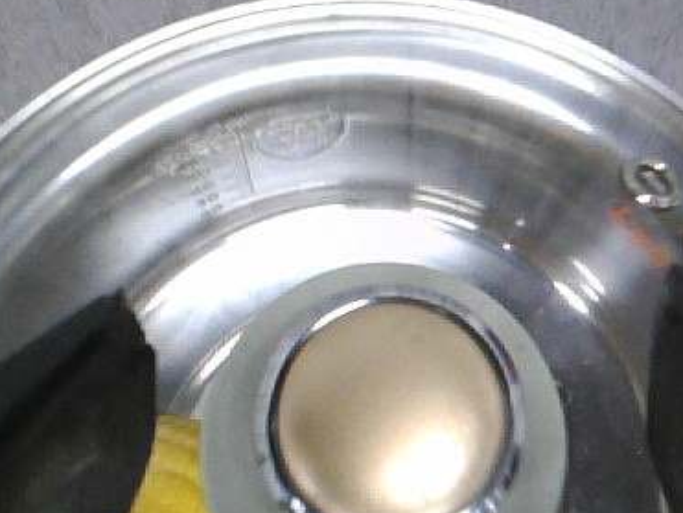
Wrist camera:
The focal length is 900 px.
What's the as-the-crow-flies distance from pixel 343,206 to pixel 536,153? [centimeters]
6.5
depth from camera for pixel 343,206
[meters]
0.283
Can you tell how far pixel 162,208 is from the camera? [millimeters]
255
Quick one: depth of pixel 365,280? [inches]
6.5
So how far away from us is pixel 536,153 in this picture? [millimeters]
249
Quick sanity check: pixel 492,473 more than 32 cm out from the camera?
No
